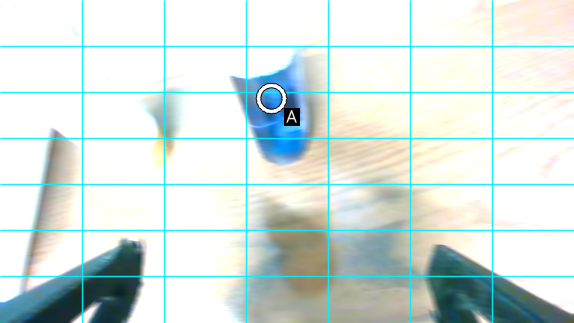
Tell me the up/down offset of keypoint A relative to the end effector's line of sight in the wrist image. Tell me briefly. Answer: Estimate: 3.4 cm up.
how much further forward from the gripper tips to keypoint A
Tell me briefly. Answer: Approximately 9.2 cm.
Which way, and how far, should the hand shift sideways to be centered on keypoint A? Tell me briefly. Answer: It's 0.7 cm left.
